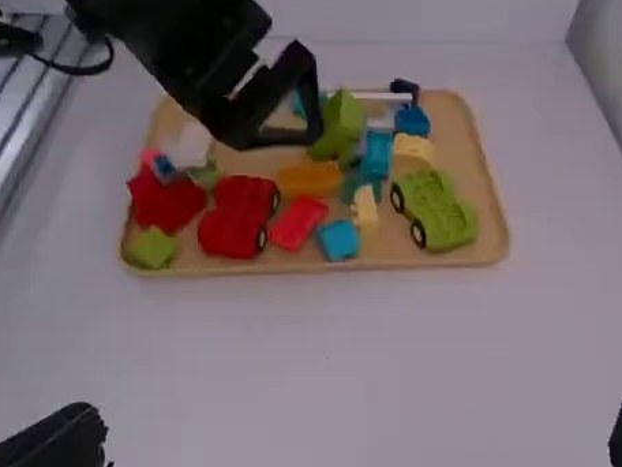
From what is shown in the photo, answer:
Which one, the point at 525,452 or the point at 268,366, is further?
the point at 268,366

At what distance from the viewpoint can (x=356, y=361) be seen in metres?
0.449

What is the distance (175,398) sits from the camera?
1.437 feet

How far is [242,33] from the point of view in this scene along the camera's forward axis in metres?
0.274

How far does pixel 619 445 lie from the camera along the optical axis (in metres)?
0.089

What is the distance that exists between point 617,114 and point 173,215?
549mm

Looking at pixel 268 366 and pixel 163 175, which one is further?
pixel 163 175

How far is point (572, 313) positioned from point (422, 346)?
0.145 metres

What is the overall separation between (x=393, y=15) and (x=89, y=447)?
29.00 inches

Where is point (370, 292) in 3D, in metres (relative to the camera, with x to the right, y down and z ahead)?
(0.055, 0.055, 0.492)

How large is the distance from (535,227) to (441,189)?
10.6 cm

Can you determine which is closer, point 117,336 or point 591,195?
point 117,336

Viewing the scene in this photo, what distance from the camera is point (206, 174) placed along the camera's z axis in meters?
0.560

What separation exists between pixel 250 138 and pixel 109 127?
420 mm

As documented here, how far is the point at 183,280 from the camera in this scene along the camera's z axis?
0.509 meters

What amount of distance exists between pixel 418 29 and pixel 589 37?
0.786 feet

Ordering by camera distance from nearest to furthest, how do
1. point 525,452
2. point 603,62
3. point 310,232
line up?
point 525,452
point 310,232
point 603,62

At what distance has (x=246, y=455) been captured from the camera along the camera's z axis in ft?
1.332

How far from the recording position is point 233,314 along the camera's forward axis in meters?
0.484

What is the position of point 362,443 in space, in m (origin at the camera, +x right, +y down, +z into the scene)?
(0.039, 0.160, 0.407)

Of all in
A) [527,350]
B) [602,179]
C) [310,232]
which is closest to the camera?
[527,350]

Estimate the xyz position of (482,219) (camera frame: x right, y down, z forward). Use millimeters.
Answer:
(176, -15, 538)

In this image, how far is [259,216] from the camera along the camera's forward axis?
1.707ft
